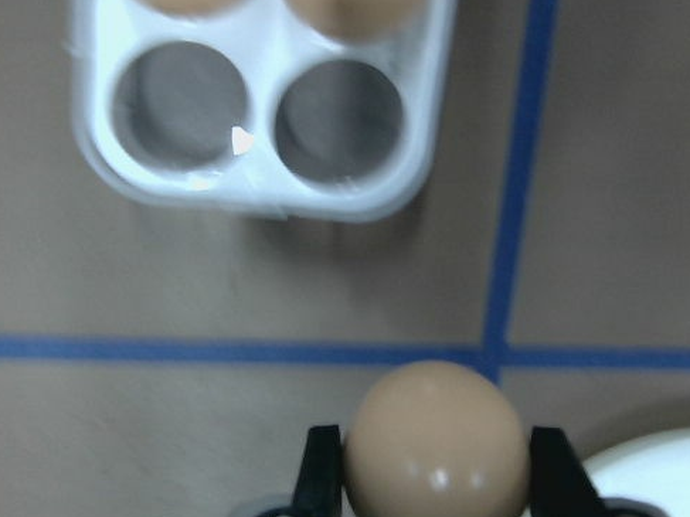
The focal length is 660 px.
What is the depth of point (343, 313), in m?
0.247
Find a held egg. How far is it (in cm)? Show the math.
Pixel: (437, 461)
Opposite edges: (345, 466), (529, 466)
Apparent size = 529 − 345 = 184 px
True size ≈ 3.8 cm
Distance from the camera = focal length × true size / apparent size = 660 × 3.8 / 184 = 13.6 cm
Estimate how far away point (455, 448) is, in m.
0.127
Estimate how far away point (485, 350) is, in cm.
25.6
